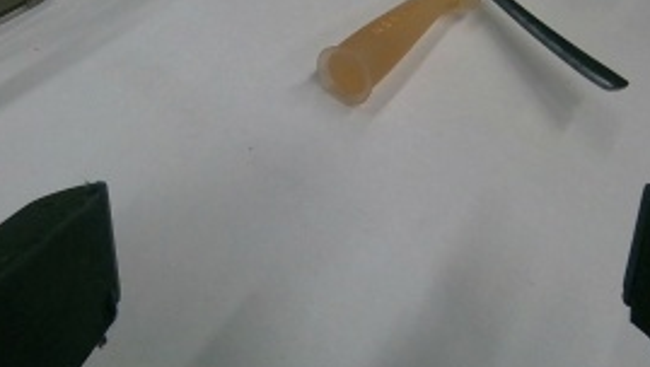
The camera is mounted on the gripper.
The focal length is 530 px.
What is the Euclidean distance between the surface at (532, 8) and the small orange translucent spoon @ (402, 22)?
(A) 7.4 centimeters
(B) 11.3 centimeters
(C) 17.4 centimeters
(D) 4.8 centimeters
(A) 7.4 centimeters
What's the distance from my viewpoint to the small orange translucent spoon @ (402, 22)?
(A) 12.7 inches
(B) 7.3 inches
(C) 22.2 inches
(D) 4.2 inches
(B) 7.3 inches
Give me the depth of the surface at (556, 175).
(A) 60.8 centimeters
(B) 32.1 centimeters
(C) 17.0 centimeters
(C) 17.0 centimeters
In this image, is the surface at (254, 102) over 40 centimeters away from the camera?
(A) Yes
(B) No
(B) No
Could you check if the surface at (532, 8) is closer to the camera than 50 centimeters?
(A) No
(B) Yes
(B) Yes
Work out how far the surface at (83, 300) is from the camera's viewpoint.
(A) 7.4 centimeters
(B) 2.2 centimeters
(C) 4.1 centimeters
(A) 7.4 centimeters
